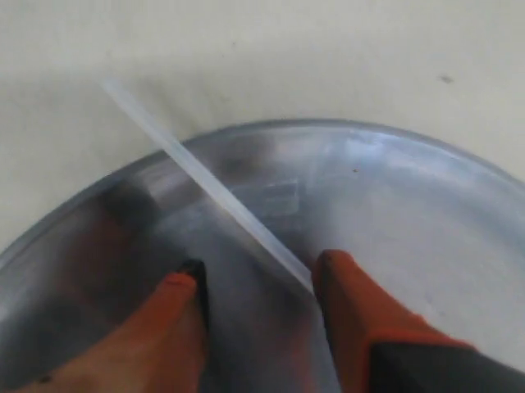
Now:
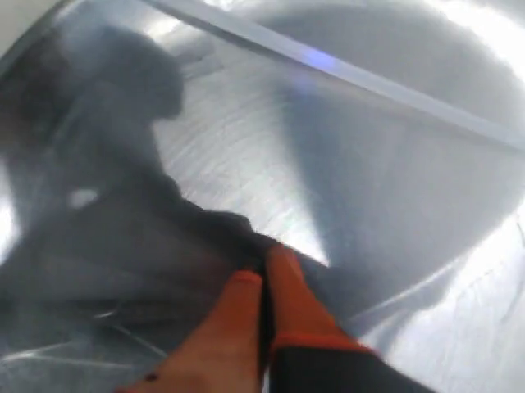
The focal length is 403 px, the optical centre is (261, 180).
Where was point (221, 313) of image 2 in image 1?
on the gripper
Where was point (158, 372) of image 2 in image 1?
on the gripper
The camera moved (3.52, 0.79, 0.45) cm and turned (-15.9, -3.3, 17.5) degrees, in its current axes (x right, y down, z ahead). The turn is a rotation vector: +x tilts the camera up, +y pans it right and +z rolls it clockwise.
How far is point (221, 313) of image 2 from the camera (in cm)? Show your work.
Same point in image 1: it moves with the camera, so can't triangulate
Depth by eye: about 8.5 cm
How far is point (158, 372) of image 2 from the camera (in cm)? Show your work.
Same point in image 1: it moves with the camera, so can't triangulate
Depth by eye: about 6.4 cm
